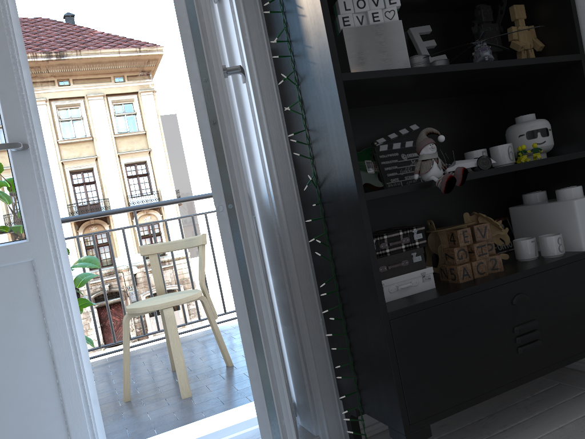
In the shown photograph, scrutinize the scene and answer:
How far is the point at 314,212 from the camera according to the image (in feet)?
4.88

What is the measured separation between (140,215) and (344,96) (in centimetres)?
2295

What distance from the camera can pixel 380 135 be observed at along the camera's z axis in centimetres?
168

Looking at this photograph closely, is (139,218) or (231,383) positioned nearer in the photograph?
(231,383)

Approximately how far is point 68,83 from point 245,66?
23600mm

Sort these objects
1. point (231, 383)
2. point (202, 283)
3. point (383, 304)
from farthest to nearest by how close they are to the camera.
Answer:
point (202, 283) → point (231, 383) → point (383, 304)

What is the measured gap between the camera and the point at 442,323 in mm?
1323

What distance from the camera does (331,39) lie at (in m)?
1.24

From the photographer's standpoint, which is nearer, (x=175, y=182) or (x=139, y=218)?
(x=139, y=218)

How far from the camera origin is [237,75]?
63.6 inches

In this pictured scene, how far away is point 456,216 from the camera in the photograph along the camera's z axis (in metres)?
1.78

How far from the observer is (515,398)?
1.70 m

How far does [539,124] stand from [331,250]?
0.81 m

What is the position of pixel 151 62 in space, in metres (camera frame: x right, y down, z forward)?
(-6.52, -7.43, 23.37)

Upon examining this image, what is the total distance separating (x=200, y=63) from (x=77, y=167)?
23.1m

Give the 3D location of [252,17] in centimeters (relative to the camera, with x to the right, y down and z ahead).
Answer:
(-12, -63, 156)

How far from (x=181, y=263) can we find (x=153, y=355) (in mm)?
20782

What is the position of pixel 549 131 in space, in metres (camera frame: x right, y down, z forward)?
(0.84, -0.30, 1.64)

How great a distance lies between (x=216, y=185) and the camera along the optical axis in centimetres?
110

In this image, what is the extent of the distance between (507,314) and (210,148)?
3.07 ft

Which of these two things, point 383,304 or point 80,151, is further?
point 80,151

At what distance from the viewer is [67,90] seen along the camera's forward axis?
2214 cm

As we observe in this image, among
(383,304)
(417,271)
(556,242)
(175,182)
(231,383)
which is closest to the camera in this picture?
(383,304)
